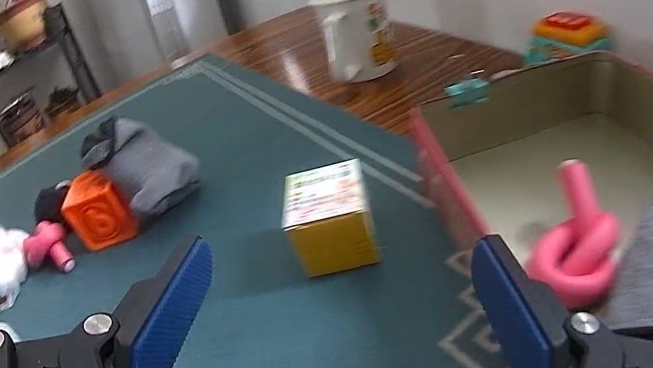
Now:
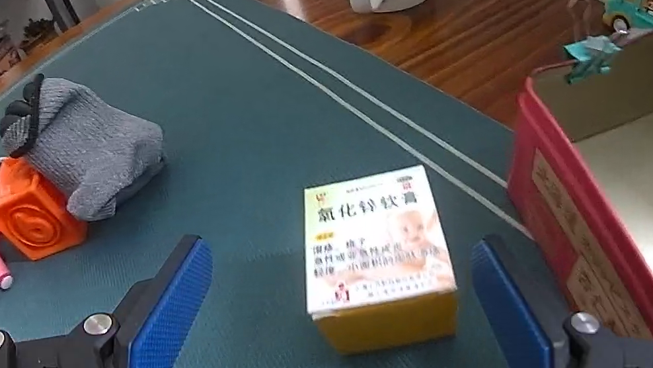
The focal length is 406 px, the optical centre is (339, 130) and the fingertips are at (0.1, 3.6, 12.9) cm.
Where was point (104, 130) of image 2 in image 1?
[160, 155]
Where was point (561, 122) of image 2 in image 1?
[441, 139]
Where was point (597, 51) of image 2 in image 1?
[470, 88]
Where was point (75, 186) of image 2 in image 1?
[139, 189]
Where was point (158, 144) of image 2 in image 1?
[196, 169]
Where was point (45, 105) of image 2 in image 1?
[119, 135]
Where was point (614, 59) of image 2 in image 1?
[488, 92]
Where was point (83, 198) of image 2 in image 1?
[144, 197]
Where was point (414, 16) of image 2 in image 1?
[381, 83]
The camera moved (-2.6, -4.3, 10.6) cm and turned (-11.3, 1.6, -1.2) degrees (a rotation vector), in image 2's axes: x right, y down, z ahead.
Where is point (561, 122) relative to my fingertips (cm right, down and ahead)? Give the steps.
Same point in image 1: (441, 139)
Lens distortion: too large to triangulate
Depth ≈ 16.5 cm
Right of the camera ≈ 10.1 cm
Down from the camera ≈ -0.4 cm
From the fingertips = (right, down, depth) - fingertips = (10.1, -0.4, 16.5) - (0.1, 3.6, 12.9) = (10.0, -4.0, 3.6) cm
Is that point where the fingertips would close? no
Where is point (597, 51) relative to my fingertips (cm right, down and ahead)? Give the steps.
Same point in image 1: (470, 88)
Lens distortion: too large to triangulate
Depth ≈ 14.0 cm
Right of the camera ≈ 10.6 cm
Down from the camera ≈ -3.3 cm
From the fingertips = (right, down, depth) - fingertips = (10.6, -3.3, 14.0) - (0.1, 3.6, 12.9) = (10.5, -6.9, 1.1) cm
Is that point where the fingertips would close? no
